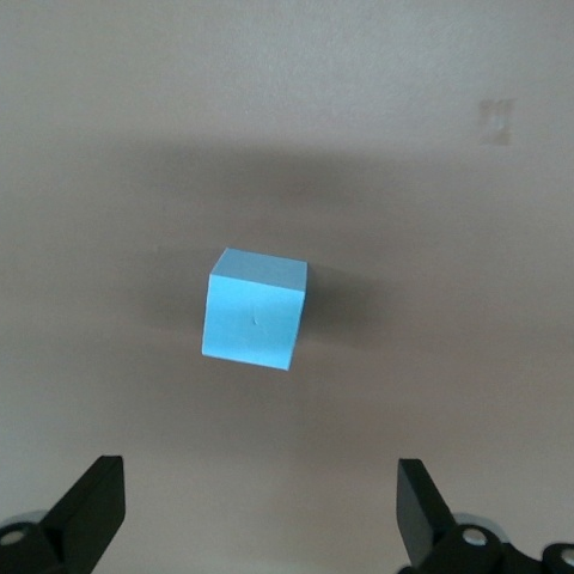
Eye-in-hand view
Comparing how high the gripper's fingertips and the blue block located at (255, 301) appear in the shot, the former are lower.
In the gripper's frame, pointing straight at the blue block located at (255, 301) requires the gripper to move up.
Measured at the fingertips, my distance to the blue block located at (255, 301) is 15 centimetres.
